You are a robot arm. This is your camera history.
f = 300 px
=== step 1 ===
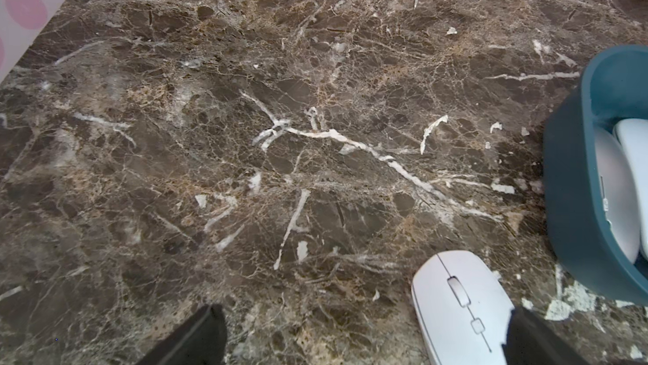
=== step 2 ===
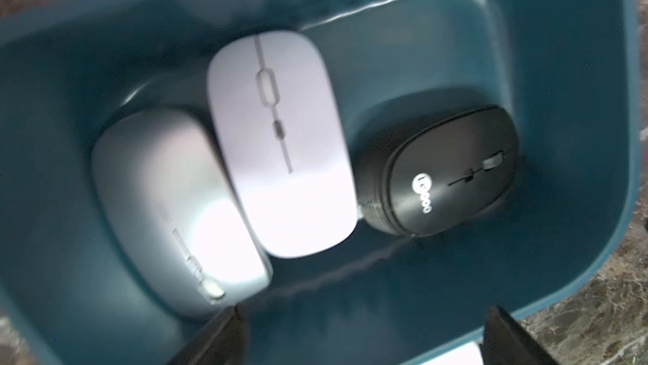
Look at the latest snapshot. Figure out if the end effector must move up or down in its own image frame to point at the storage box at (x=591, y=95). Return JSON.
{"value": "up"}
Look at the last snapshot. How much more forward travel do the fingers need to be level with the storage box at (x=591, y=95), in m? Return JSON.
{"value_m": 0.065}
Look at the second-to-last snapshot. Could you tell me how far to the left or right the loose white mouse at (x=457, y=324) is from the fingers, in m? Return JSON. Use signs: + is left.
{"left_m": -0.055}
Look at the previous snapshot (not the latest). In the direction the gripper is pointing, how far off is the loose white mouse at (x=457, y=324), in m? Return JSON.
{"value_m": 0.048}
